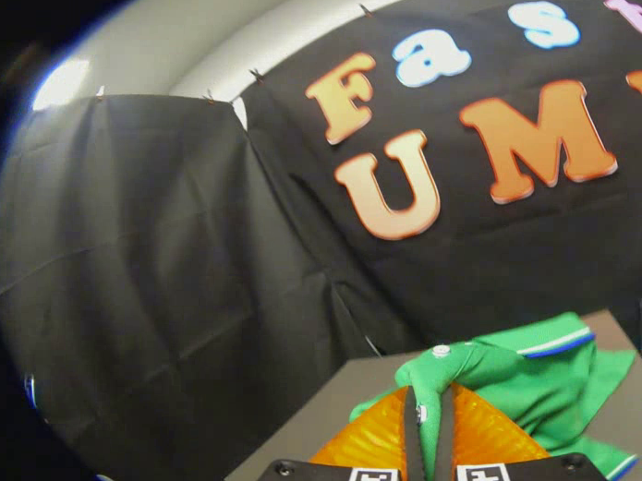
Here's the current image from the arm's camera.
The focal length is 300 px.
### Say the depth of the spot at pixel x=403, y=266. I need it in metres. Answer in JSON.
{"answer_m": 0.960}

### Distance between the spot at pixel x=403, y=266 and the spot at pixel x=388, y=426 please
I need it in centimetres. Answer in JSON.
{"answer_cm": 90.7}

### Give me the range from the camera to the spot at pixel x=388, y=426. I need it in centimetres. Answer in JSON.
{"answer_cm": 8.8}

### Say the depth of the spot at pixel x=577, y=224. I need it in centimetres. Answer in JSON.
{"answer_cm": 59.8}

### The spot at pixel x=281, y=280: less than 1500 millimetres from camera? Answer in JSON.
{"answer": true}

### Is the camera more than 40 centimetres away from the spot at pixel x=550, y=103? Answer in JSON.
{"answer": true}

